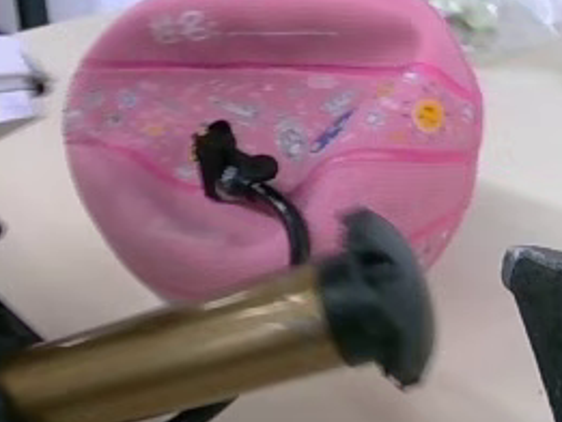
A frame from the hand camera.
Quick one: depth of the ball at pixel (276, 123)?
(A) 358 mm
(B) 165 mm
(A) 358 mm
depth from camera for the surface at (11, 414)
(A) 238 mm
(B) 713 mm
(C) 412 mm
(A) 238 mm
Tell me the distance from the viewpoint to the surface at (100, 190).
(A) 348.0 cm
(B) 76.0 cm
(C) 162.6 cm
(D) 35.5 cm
(D) 35.5 cm
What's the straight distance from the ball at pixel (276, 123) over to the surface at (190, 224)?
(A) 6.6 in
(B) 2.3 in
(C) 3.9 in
(B) 2.3 in
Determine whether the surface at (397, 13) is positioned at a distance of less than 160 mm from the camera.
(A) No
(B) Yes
(A) No
